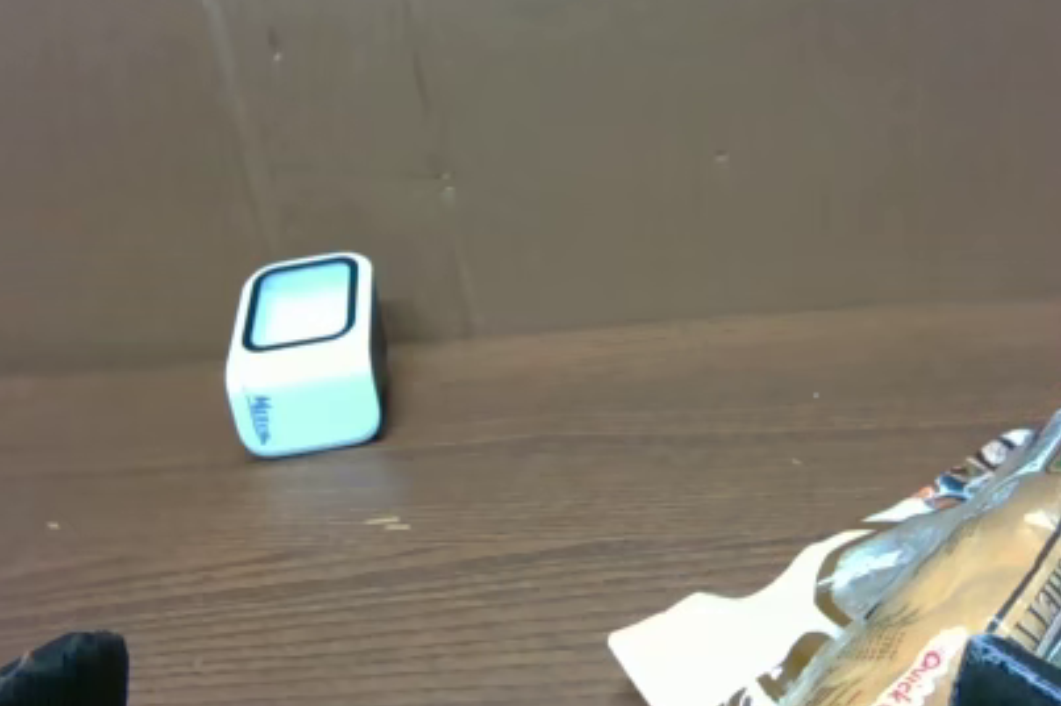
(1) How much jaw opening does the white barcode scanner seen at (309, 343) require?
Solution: 0.097 m
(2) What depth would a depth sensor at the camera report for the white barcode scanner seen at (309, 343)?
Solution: 0.531 m
